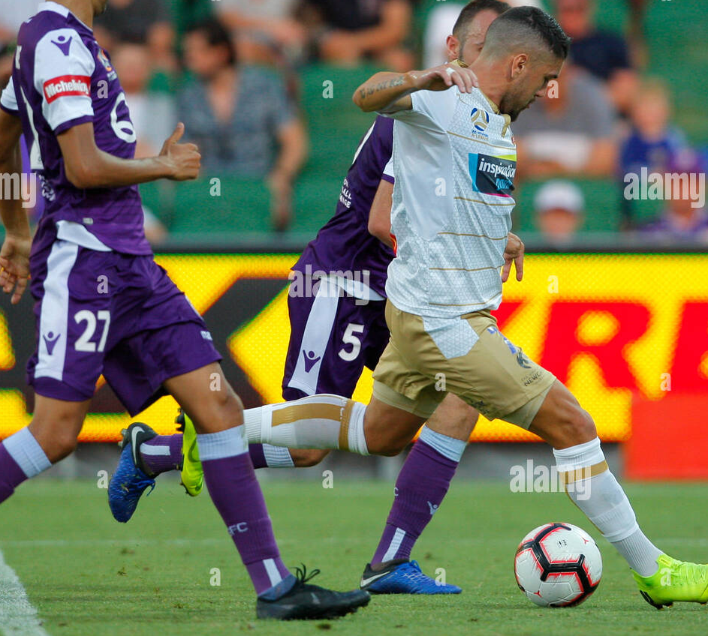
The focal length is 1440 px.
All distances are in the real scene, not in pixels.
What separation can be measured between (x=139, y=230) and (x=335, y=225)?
152 cm

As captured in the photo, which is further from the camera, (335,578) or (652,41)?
(652,41)

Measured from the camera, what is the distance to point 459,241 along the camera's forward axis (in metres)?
5.12

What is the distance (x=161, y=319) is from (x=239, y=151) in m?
6.85

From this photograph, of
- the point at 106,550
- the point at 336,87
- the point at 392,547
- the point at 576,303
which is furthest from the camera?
the point at 336,87

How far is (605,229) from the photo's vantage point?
36.2 feet

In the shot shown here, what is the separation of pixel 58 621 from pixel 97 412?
15.7ft

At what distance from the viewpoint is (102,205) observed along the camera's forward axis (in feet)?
15.5

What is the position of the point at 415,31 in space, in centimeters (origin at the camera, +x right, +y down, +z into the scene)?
(56, -259, 1309)

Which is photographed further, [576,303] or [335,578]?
[576,303]

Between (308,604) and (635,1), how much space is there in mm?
10160

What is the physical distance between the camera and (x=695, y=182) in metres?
11.2

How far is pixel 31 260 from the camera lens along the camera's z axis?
4.84 metres

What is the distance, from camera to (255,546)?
4.72 metres

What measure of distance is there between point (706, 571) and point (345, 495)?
13.9 feet

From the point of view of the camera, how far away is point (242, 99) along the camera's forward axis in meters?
11.4

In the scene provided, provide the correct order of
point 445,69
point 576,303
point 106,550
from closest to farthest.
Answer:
point 445,69
point 106,550
point 576,303

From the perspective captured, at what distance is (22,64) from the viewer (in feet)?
15.2

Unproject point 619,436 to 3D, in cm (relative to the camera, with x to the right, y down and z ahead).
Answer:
(177, 79, 966)

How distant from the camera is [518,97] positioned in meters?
5.18

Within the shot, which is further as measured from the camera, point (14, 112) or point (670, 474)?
point (670, 474)

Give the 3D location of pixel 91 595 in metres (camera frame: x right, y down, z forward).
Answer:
(-0.98, 1.03, 5.35)

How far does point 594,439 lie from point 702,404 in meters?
4.80
